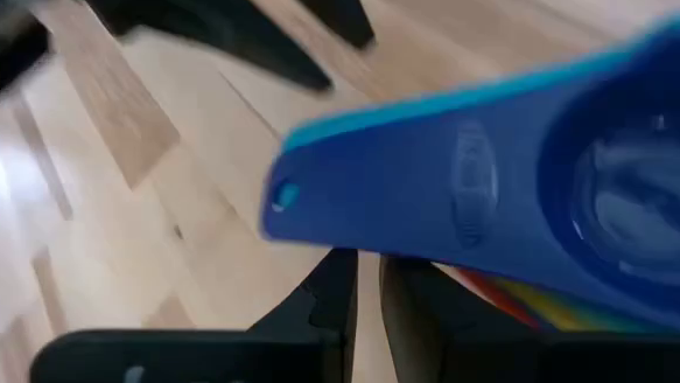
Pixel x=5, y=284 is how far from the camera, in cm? approximately 25 cm
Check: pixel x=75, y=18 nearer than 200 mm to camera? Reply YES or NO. NO
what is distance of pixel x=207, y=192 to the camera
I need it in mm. approximately 204 mm
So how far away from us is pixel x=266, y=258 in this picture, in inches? approximately 7 in
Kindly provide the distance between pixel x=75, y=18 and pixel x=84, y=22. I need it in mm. approximately 18 mm
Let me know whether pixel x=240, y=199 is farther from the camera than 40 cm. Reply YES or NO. NO
